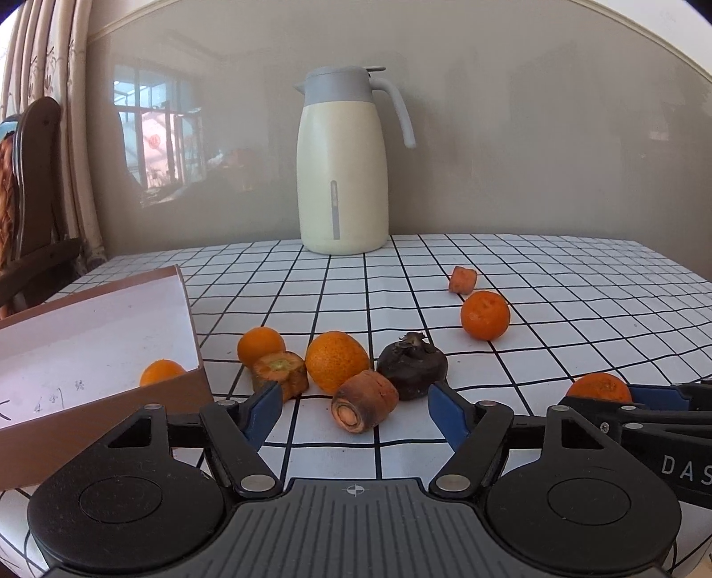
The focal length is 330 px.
Q: What's the length of the vector from point <493, 54> to point <287, 308> in millimeters? Answer in JSON.
A: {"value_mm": 565}
Q: What's the length of the vector from point <460, 154> to point <273, 226> in millimeters? Answer in JSON.
A: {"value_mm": 359}
Q: What's the length of the vector from point <369, 190> to point <303, 484> in millimeters? Answer in JSON.
A: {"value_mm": 415}
Q: In this photo, does point <287, 308> lie less than 620 mm from the point the shot was taken from? Answer in JSON.
A: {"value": true}
Q: I'd like the distance from the camera to point <273, 226>. Measure in millimeters. Answer in JSON.
A: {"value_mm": 575}
Q: the depth at point <303, 484> in millimeters? Answer in JSON.
A: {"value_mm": 60}
